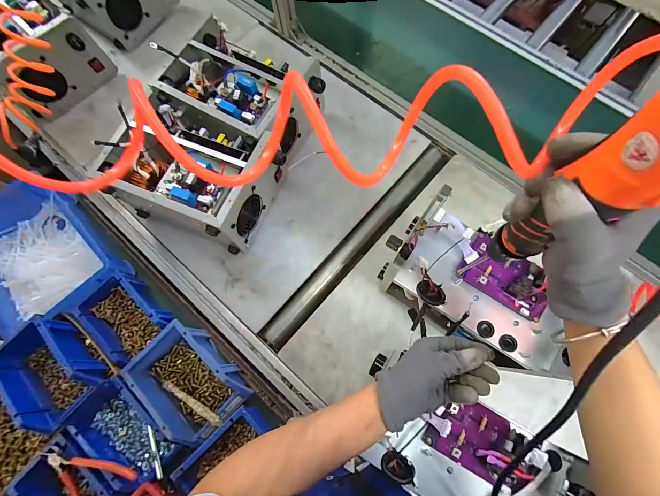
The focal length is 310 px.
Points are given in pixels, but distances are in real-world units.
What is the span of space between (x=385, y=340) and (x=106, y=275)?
0.54 metres

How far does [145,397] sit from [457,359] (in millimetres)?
500

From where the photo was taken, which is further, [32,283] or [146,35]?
[146,35]

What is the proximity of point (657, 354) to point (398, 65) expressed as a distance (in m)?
0.84

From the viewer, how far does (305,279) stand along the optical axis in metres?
0.66

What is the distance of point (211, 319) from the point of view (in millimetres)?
640

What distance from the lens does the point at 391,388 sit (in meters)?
0.33

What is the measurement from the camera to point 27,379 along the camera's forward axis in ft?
1.70

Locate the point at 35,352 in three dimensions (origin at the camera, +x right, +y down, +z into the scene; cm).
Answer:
(-50.4, 18.1, 54.3)

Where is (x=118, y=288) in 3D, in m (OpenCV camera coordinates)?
(-0.400, 0.078, 0.598)

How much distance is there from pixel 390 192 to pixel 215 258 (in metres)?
0.42

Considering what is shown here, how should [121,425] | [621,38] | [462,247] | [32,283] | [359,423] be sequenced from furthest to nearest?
[621,38]
[32,283]
[121,425]
[462,247]
[359,423]

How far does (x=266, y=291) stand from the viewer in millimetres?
649

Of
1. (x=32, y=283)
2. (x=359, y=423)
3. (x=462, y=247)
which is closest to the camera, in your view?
(x=359, y=423)

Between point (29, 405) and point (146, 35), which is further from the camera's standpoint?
point (146, 35)

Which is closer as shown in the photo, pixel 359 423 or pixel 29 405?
pixel 359 423

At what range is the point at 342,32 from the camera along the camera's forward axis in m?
0.82

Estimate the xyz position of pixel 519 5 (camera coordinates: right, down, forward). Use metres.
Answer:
(0.859, -1.097, 1.389)

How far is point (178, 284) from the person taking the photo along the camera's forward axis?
2.167 feet

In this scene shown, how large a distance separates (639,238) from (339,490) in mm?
461

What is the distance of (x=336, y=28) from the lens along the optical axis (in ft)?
2.70

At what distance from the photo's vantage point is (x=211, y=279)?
0.66 metres

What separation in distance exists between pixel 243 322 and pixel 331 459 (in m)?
0.37
